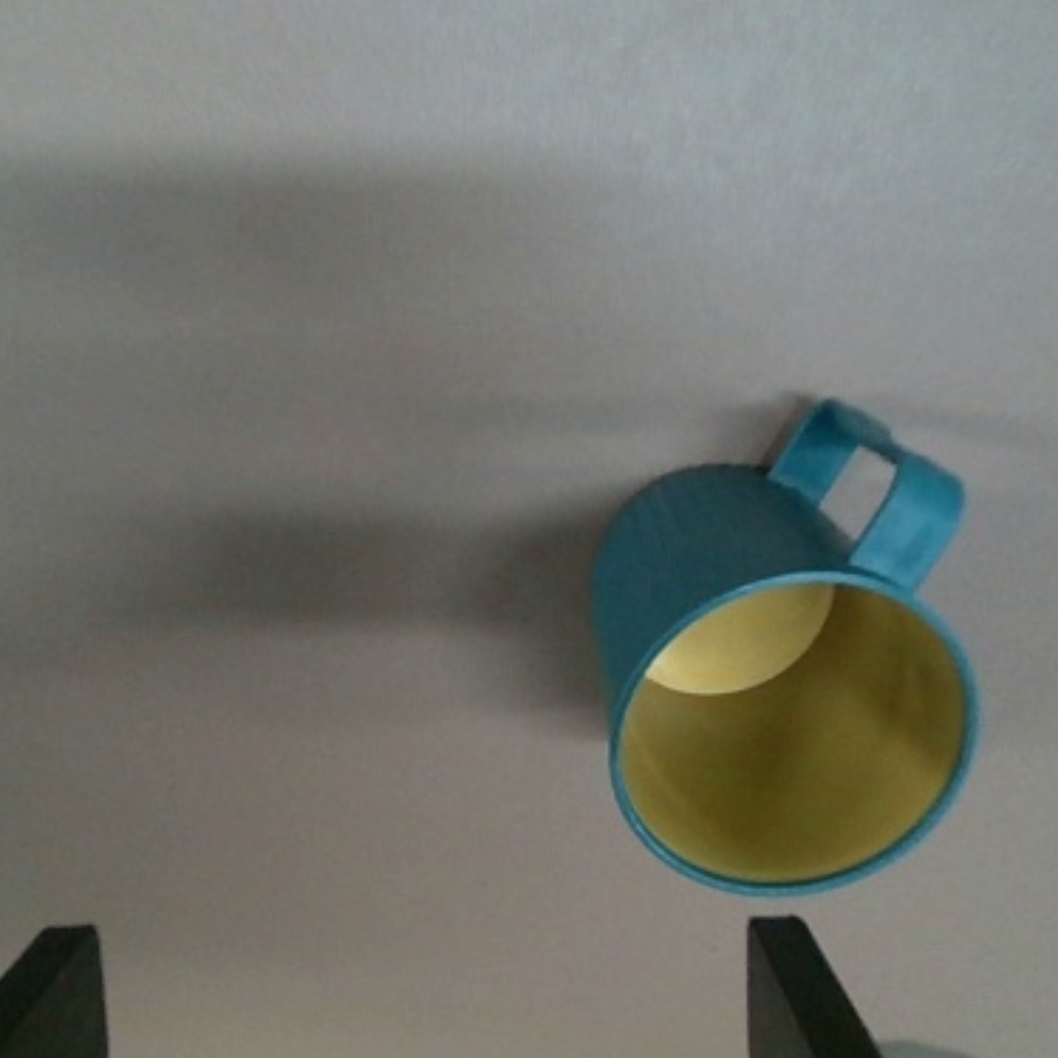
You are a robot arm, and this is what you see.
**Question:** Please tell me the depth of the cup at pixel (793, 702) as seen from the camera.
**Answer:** 319 mm from the camera.

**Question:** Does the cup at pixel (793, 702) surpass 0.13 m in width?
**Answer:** no

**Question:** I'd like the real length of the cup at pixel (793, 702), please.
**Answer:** That's around 114 mm.

